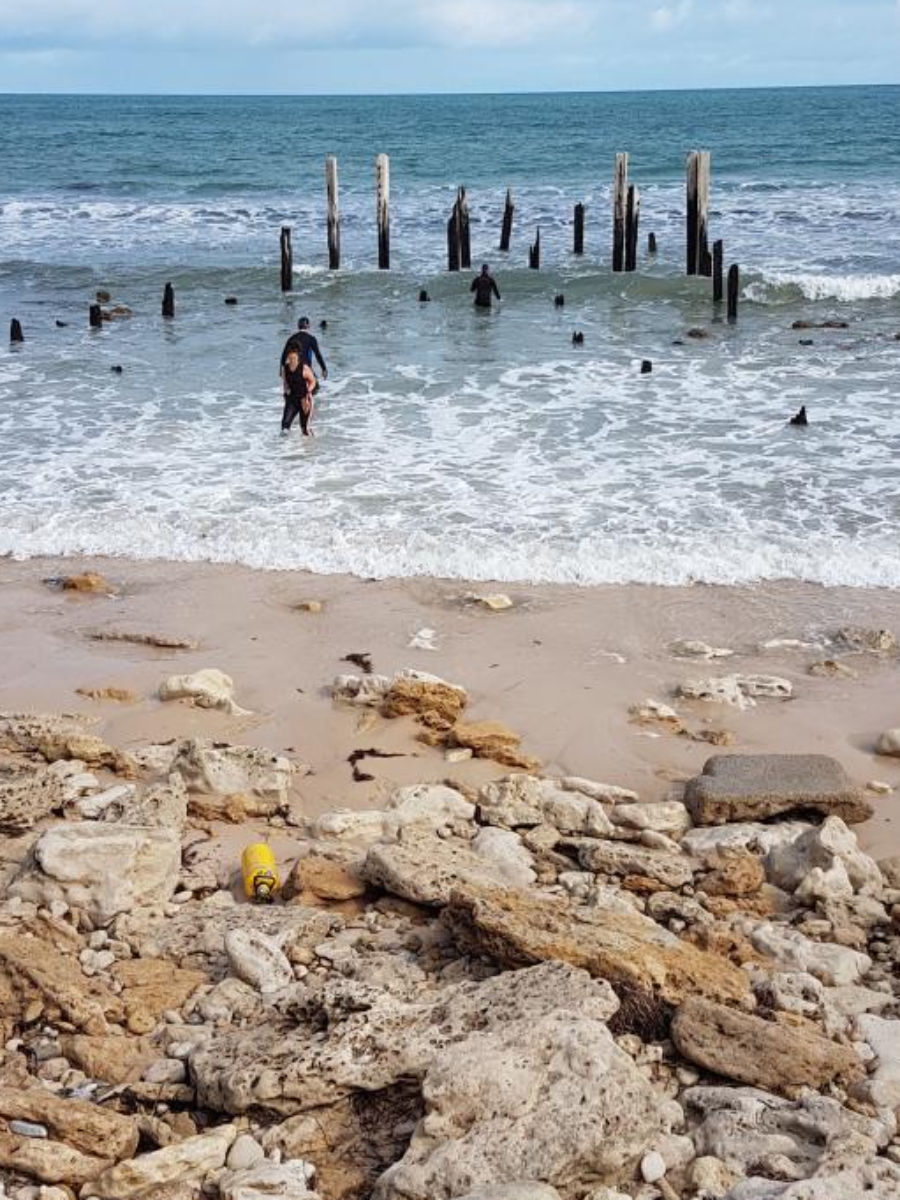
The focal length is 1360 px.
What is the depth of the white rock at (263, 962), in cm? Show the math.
Endpoints: (224, 937), (291, 987)
Real span ≈ 35.1 cm
Span in pixels = sqrt((291 - 224)^2 + (987 - 937)^2) = 84 px
Depth = focal length * real span / span in pixels = 1360 * 35.1 / 84 = 568.3 cm
